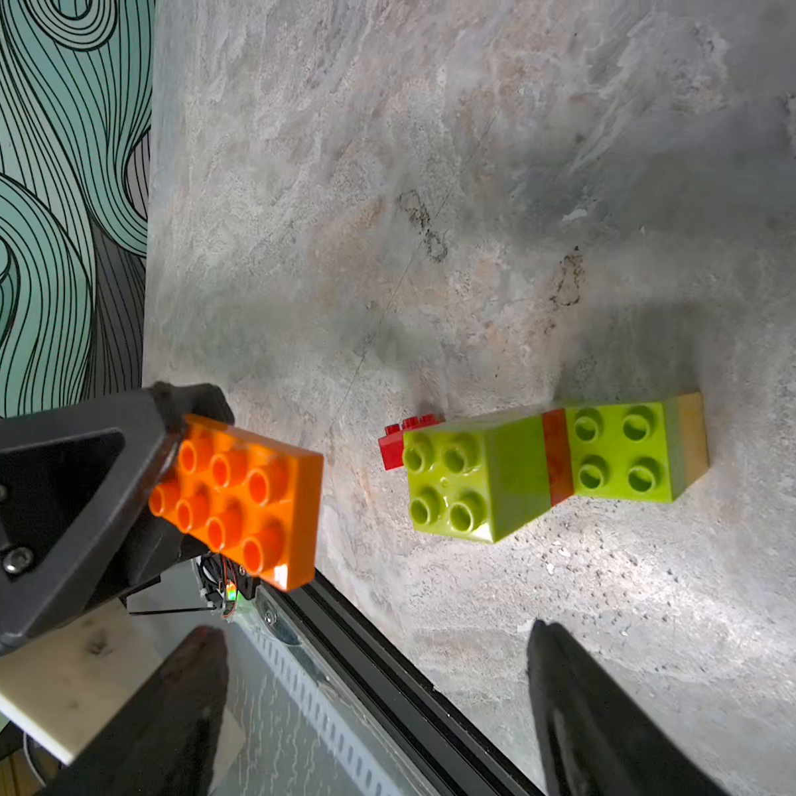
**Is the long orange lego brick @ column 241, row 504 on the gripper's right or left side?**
To grasp the long orange lego brick @ column 241, row 504, the jaws have to slide left.

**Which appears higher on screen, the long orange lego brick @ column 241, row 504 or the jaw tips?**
The long orange lego brick @ column 241, row 504 is higher in the image.

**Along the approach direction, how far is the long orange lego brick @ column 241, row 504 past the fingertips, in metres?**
Projected onto the approach axis, the distance from the fingertips to the long orange lego brick @ column 241, row 504 comes to 0.031 metres.

